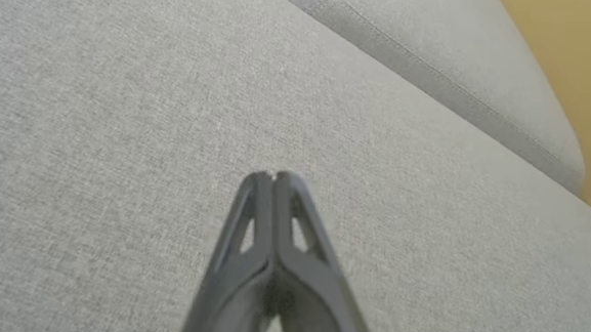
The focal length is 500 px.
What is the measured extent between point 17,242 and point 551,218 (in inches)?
16.02

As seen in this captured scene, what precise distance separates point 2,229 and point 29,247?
0.010 m

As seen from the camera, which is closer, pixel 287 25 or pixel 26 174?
pixel 26 174

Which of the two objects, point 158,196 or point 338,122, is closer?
point 158,196

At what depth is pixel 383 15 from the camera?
64.7 cm

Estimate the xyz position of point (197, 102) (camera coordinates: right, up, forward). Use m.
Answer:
(-0.048, 0.031, 0.244)

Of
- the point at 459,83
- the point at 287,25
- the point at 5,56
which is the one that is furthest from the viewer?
the point at 459,83

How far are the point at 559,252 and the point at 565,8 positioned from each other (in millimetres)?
941

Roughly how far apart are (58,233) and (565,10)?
4.049 ft

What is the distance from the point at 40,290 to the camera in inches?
6.05

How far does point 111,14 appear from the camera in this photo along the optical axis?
249 mm

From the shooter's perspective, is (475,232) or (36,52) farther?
(475,232)

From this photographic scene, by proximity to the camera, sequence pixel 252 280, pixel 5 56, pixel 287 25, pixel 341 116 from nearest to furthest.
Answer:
pixel 252 280 → pixel 5 56 → pixel 341 116 → pixel 287 25

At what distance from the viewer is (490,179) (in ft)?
1.318

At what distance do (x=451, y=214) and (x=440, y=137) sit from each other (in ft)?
0.312

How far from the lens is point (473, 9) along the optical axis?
868 mm

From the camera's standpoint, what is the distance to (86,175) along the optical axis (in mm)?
184

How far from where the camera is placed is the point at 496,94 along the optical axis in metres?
0.716

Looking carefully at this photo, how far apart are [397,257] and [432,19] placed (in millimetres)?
529

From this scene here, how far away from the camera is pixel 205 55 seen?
0.274m

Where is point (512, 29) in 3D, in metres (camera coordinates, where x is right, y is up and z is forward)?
(0.440, 0.278, 1.020)

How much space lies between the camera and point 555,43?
1.098m

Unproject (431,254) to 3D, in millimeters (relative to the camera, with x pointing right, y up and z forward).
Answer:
(75, -49, 283)
